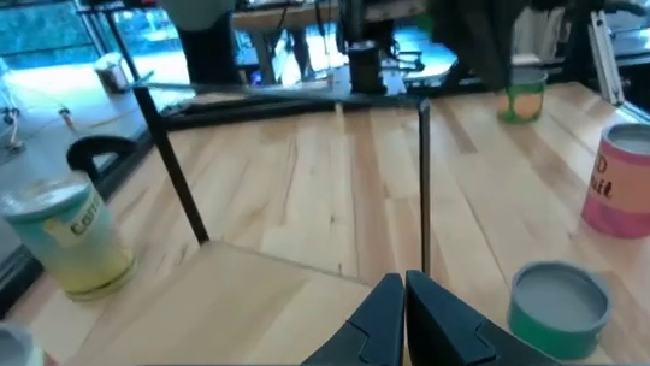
the blue-labelled silver-topped can at pixel (54, 211) len ... 11.3 cm
depth of the blue-labelled silver-topped can at pixel (54, 211) ... 31.1 cm
